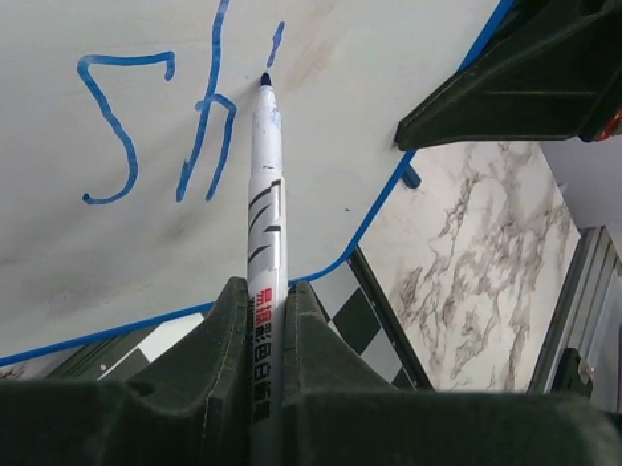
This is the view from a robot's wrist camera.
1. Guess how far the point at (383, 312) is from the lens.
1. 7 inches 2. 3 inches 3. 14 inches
3. 14 inches
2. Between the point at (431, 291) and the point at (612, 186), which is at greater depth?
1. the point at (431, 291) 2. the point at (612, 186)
2. the point at (612, 186)
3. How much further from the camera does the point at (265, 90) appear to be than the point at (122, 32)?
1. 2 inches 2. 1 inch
2. 1 inch
